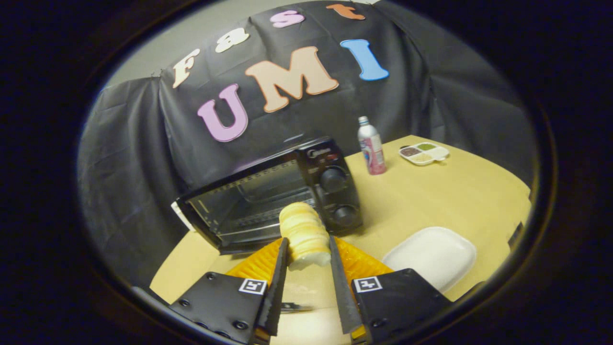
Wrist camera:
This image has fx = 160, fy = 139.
Of the orange ridged mat seen at [258, 263] and the pink bottle seen at [372, 149], the one nearer the lens is the orange ridged mat.
Looking through the camera, the tan table seen at [431, 201] is about 27 centimeters away.
From the viewpoint of this photo, the spot at [330, 92] is 57 centimeters away.
